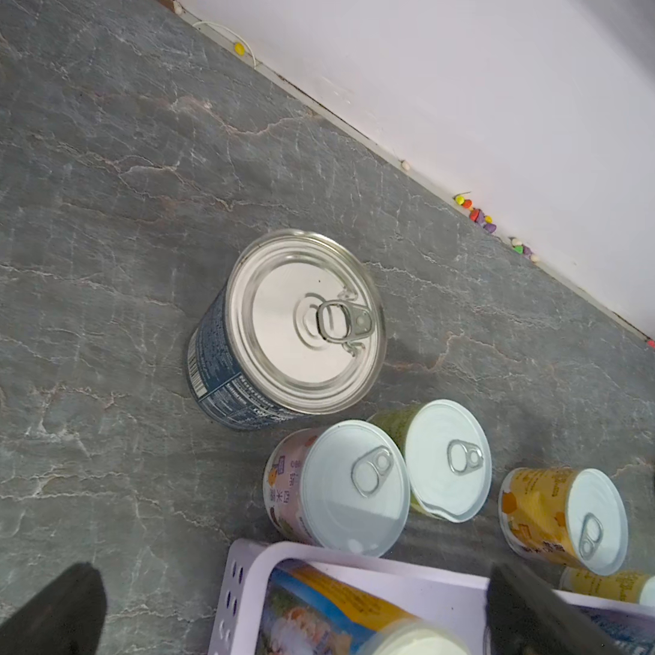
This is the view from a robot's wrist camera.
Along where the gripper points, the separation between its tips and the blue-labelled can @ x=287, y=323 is 11 cm.
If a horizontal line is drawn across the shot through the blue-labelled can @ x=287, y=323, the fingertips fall below it.
